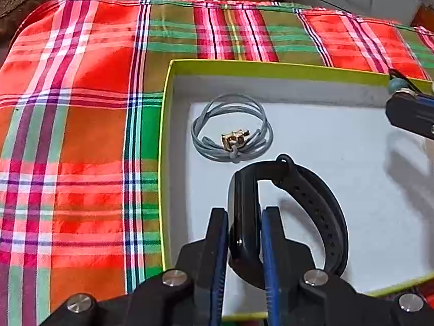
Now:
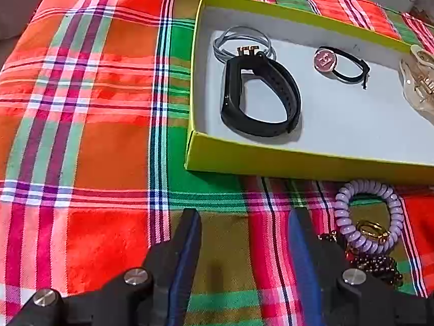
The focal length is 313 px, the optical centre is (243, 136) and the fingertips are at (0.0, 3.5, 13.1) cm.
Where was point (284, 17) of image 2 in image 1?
[281, 74]
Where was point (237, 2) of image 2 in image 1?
[218, 64]
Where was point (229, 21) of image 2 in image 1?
[210, 89]
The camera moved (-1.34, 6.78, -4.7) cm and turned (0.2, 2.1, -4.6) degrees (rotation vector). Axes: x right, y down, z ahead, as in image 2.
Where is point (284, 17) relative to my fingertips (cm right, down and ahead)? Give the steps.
Match in image 1: (281, 74)
Lens distortion: too large to triangulate
Depth ≈ 26.3 cm
Right of the camera ≈ 3.7 cm
Down from the camera ≈ -10.6 cm
From the fingertips = (right, down, depth) - fingertips = (3.7, -10.6, 26.3) - (0.0, 3.5, 13.1) = (3.7, -14.1, 13.2) cm
Between the fingers? no
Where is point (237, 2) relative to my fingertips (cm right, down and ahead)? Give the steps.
Match in image 1: (218, 64)
Lens distortion: too large to triangulate
Depth ≈ 24.8 cm
Right of the camera ≈ -0.5 cm
Down from the camera ≈ -11.3 cm
From the fingertips = (right, down, depth) - fingertips = (-0.5, -11.3, 24.8) - (0.0, 3.5, 13.1) = (-0.5, -14.8, 11.7) cm
Between the fingers? no
